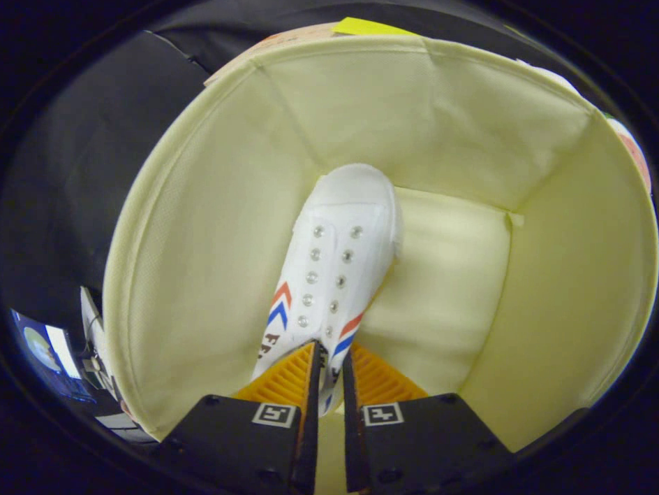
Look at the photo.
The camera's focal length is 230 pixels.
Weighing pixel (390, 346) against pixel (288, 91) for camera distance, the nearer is pixel (288, 91).
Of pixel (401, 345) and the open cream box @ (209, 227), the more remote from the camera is pixel (401, 345).
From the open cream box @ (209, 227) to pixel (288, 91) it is 101 millimeters.
